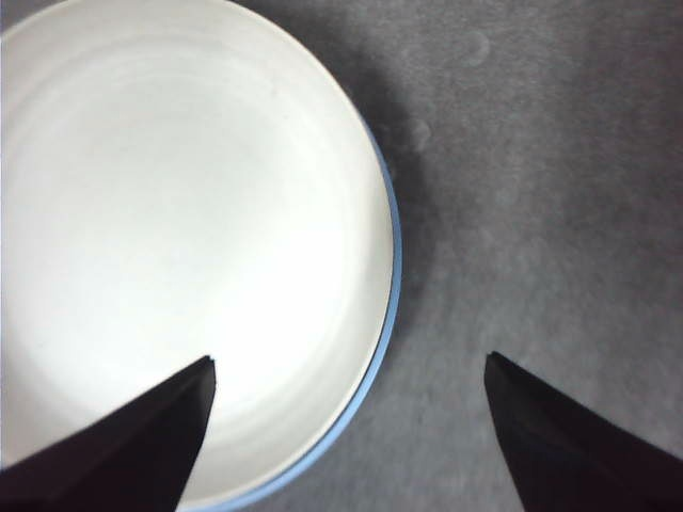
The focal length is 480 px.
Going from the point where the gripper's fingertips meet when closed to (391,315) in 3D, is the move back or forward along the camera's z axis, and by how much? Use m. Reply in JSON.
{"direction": "forward", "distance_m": 0.055}

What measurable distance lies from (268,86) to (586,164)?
13.8 cm

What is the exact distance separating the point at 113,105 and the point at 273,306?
0.121 meters

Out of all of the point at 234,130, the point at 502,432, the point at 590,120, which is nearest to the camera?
the point at 502,432

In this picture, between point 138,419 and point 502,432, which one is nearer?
point 138,419

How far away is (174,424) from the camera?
0.324ft

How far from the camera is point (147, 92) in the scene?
0.227 metres

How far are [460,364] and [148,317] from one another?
14.1 centimetres

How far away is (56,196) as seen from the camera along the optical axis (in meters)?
0.226

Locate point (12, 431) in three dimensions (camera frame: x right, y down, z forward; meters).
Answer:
(-0.145, 0.076, 0.206)

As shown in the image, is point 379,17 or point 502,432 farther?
point 379,17

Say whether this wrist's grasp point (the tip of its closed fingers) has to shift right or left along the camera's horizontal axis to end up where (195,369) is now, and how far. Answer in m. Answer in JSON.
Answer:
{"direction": "left", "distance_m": 0.037}

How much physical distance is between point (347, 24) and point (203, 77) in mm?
70

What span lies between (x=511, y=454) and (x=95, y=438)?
0.084m

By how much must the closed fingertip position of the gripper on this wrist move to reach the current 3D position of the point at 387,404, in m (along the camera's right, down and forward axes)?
(0.015, 0.033, 0.079)

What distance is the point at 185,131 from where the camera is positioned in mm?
224

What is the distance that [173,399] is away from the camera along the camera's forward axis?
98mm

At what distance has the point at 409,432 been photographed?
0.199 meters

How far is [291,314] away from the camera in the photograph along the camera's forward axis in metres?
0.210

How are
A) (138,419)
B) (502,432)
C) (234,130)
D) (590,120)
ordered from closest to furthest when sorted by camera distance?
1. (138,419)
2. (502,432)
3. (590,120)
4. (234,130)

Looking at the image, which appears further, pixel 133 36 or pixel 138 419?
pixel 133 36

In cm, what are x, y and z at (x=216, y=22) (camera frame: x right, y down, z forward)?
(-5.9, -10.3, 21.5)

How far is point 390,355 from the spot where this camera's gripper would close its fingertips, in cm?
8.3

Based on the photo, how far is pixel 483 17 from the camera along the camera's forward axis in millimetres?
204

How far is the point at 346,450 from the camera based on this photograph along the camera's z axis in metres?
0.204

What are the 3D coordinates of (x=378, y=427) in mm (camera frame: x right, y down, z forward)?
(12, 72, 202)

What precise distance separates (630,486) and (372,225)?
133mm
